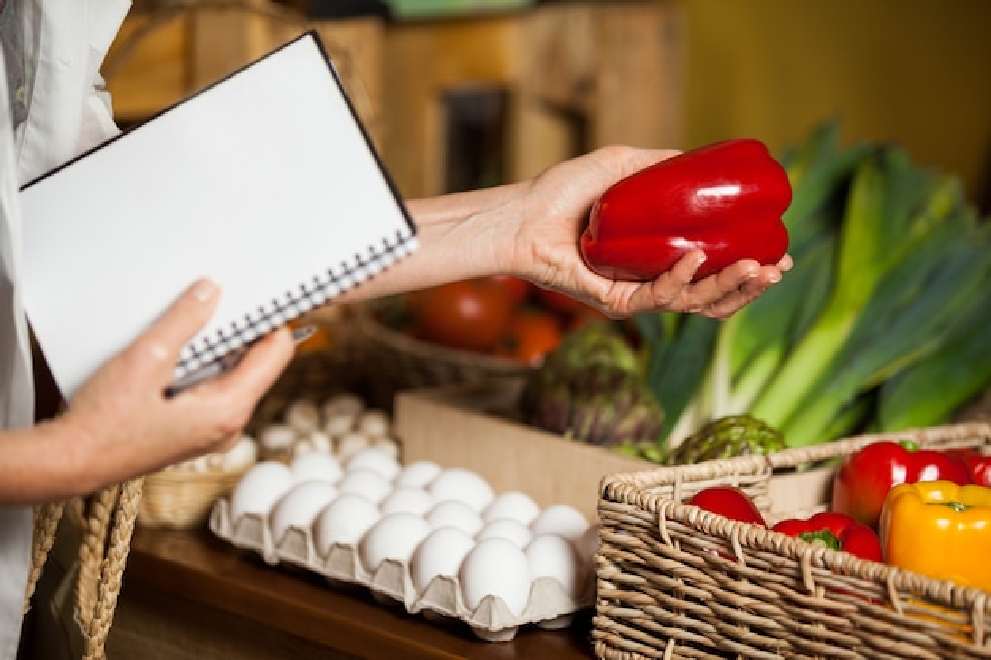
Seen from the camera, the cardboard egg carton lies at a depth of 1.4 m.
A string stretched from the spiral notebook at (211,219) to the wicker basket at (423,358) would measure 0.7 m.
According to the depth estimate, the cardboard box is 1.6 m from the camera.
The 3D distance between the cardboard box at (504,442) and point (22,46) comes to 0.5 m.
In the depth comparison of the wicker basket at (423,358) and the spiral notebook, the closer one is the spiral notebook.
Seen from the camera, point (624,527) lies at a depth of 1.3 m.
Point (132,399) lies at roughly 1.1 m from the camera.
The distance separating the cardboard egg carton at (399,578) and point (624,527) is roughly 0.2 m.
